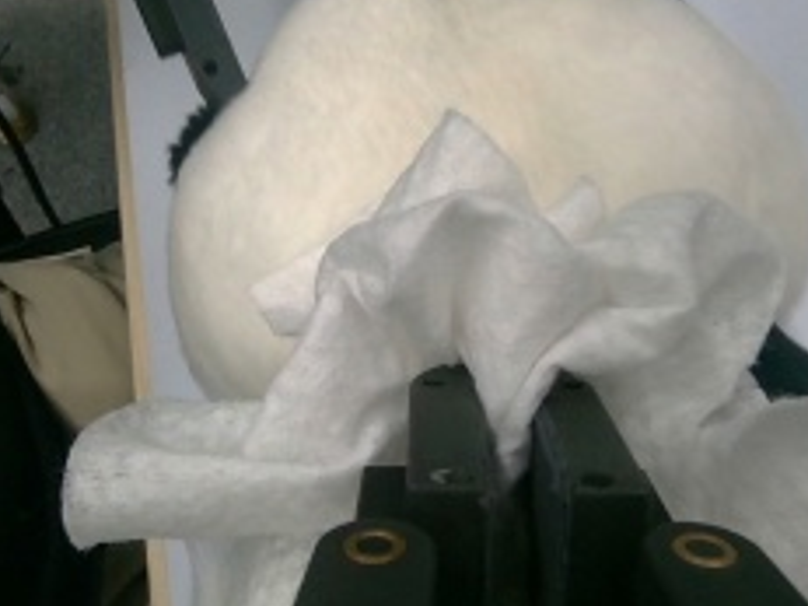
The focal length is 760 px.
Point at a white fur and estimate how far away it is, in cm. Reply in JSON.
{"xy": [529, 40], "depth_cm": 15.9}
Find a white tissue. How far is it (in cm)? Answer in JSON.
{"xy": [627, 299], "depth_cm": 10.4}
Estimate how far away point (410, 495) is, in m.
0.07
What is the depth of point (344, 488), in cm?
9.7
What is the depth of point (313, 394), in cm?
10.0
